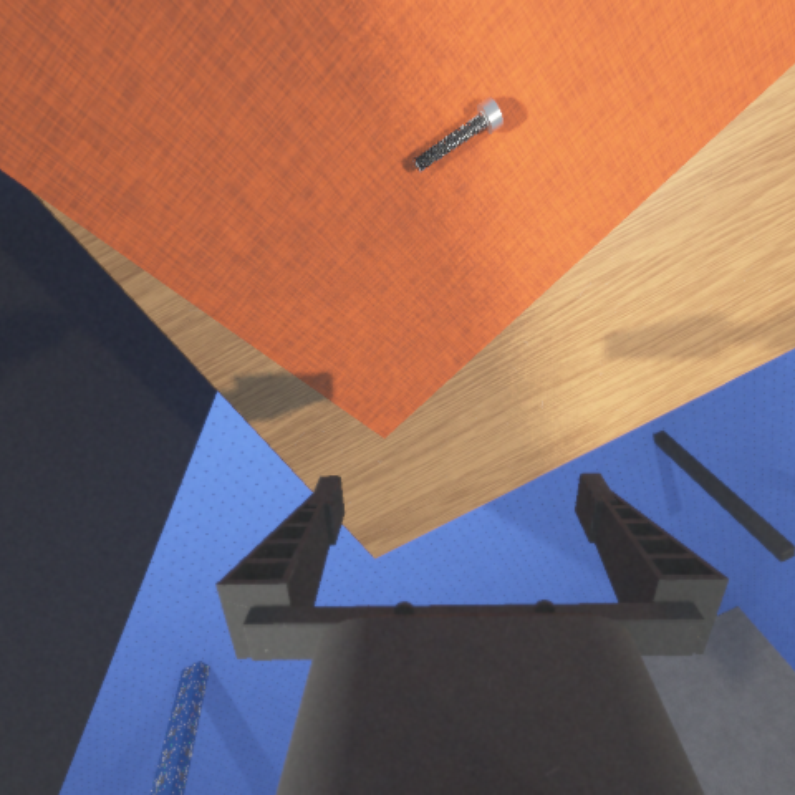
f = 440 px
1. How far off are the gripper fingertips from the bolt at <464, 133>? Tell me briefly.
Around 18.3cm, I'd say.
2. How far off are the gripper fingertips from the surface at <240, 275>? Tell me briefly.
Around 17.9cm, I'd say.
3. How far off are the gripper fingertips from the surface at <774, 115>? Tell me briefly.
Around 30.6cm, I'd say.
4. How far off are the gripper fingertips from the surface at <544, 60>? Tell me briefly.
Around 22.5cm, I'd say.
